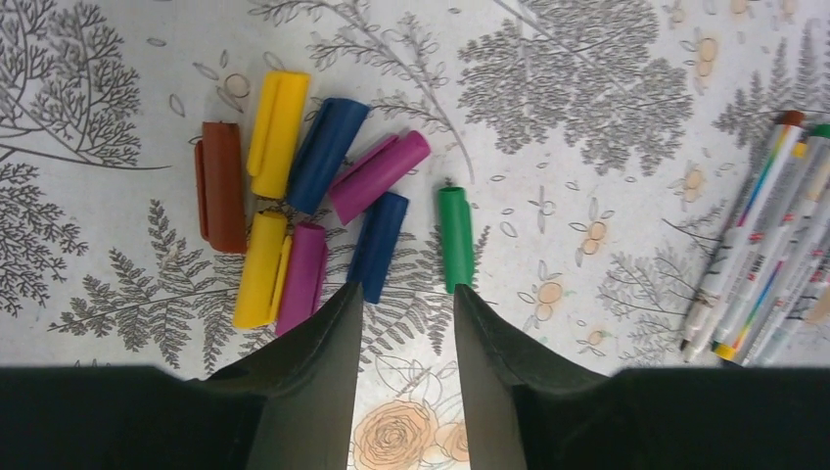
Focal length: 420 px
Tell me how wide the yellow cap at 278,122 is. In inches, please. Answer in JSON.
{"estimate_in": 0.5}
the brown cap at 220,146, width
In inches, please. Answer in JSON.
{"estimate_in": 0.6}
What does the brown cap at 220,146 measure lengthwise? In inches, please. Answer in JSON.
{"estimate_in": 1.6}
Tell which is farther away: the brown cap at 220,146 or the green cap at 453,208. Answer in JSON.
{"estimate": "green cap"}
